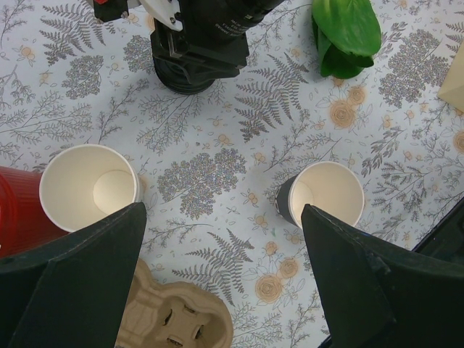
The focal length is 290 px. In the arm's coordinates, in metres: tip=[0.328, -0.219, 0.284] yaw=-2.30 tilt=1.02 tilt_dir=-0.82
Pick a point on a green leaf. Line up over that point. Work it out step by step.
Green leaf: pixel (349, 22)
Spot straight below the gripper: (198, 214)
Gap right in the image ≈ 0.196 m
Gap up in the image ≈ 0.264 m
Image right, in the arm's axes = (cos(yaw), sin(yaw)) = (cos(-2.30), sin(-2.30)) = (-0.666, -0.746)
Image up, in the arm's axes = (-sin(yaw), cos(yaw)) = (0.746, -0.666)
Move = gap right × image right + gap up × image up = 0.196 × (-0.666, -0.746) + 0.264 × (0.746, -0.666) = (0.066, -0.322) m
New position = tip + move = (0.328, -0.219) + (0.066, -0.322) = (0.394, -0.541) m
Distance to move = √(0.066² + (-0.322)²) = 0.329 m
Lined up to begin with (within 0.02 m)? 0.329 ≥ 0.02, so no
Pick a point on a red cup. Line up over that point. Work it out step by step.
Red cup: pixel (26, 228)
Spot straight below the gripper: (198, 214)
Gap right in the image ≈ -0.170 m
Gap up in the image ≈ -0.017 m
Image right, in the arm's axes = (cos(yaw), sin(yaw)) = (cos(-2.30), sin(-2.30)) = (-0.666, -0.746)
Image up, in the arm's axes = (-sin(yaw), cos(yaw)) = (0.746, -0.666)
Move = gap right × image right + gap up × image up = -0.170 × (-0.666, -0.746) + (-0.017) × (0.746, -0.666) = (0.101, 0.138) m
New position = tip + move = (0.328, -0.219) + (0.101, 0.138) = (0.429, -0.081) m
Distance to move = √(0.101² + 0.138²) = 0.171 m
Lined up to begin with (within 0.02 m)? 0.171 ≥ 0.02, so no
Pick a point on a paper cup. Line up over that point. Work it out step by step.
Paper cup: pixel (89, 181)
Spot straight below the gripper: (198, 214)
Gap right in the image ≈ -0.138 m
Gap up in the image ≈ 0.038 m
Image right, in the arm's axes = (cos(yaw), sin(yaw)) = (cos(-2.30), sin(-2.30)) = (-0.666, -0.746)
Image up, in the arm's axes = (-sin(yaw), cos(yaw)) = (0.746, -0.666)
Move = gap right × image right + gap up × image up = -0.138 × (-0.666, -0.746) + 0.038 × (0.746, -0.666) = (0.120, 0.078) m
New position = tip + move = (0.328, -0.219) + (0.120, 0.078) = (0.448, -0.141) m
Distance to move = √(0.120² + 0.078²) = 0.143 m
Lined up to begin with (within 0.02 m)? 0.143 ≥ 0.02, so no
